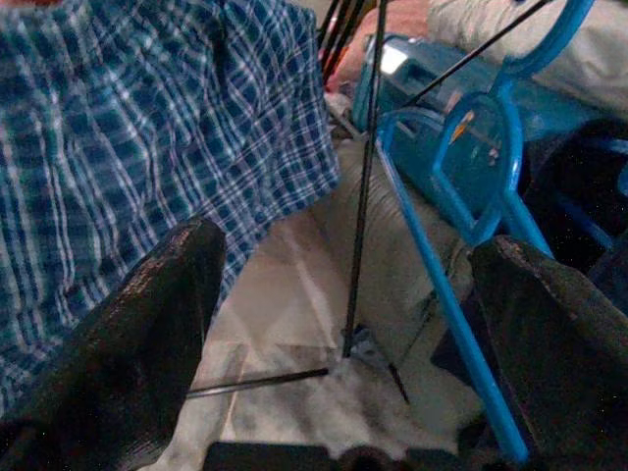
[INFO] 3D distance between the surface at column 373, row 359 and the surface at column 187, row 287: 91.1cm
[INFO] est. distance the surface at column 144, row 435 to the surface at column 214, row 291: 3.4cm
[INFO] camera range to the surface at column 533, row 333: 7.9cm
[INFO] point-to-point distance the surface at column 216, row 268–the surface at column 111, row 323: 3.5cm
